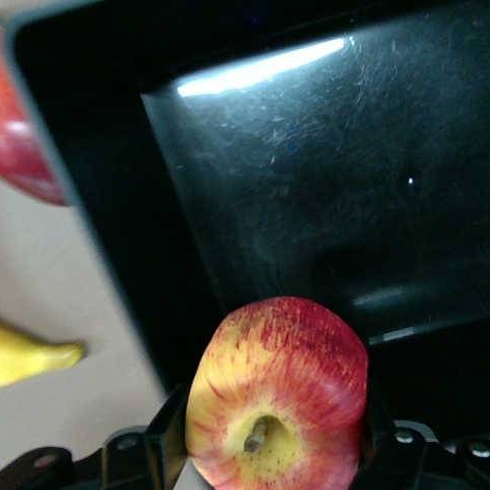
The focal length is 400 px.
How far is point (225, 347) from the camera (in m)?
0.130
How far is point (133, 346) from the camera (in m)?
0.293
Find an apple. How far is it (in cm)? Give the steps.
Position in the image: (276, 405)
Edge pixels: (190, 393), (365, 393)
Apparent span = 365 - 190 = 175 px
Physical span ≈ 5.7 cm
Distance from the camera = focal length · physical span / apparent span = 400 · 5.7 / 175 = 13.0 cm
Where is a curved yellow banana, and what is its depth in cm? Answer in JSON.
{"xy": [8, 356], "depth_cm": 27.0}
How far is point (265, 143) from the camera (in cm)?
24.7
